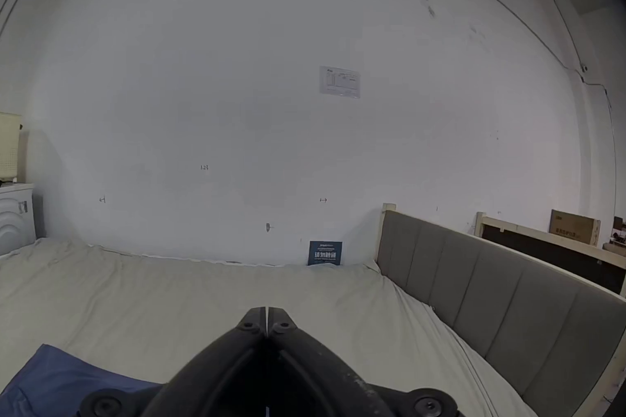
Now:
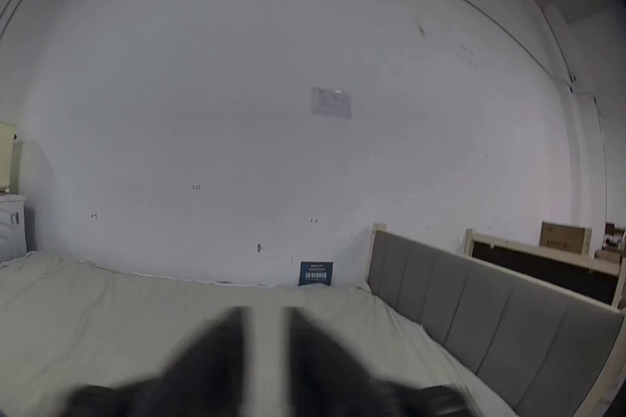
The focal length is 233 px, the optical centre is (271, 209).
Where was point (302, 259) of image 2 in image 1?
[311, 238]
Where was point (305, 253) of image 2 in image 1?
[314, 233]
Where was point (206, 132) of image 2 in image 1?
[213, 112]
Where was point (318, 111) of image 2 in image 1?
[326, 89]
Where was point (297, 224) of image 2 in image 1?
[306, 203]
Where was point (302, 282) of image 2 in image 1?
[311, 262]
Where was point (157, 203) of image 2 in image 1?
[165, 184]
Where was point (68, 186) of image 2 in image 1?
[76, 171]
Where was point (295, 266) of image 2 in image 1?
[305, 245]
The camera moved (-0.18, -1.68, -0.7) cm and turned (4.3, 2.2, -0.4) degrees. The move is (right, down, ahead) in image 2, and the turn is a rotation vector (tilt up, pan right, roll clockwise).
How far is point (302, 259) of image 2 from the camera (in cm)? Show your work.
Match in image 1: (311, 238)
Lens distortion: small
Without the rotation = (311, 238) rotated by (-4.3, -2.2, 0.4) degrees = (302, 256)
Shift in y = 256 − 259 = -3 px, too small to triangulate
Depth by eye ≈ 119.1 cm
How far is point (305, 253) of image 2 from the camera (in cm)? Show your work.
Match in image 1: (314, 233)
Lens distortion: small
Without the rotation = (314, 233) rotated by (-4.3, -2.2, 0.4) degrees = (305, 251)
Shift in y = 251 − 253 = -2 px, too small to triangulate
Depth by eye ≈ 119.0 cm
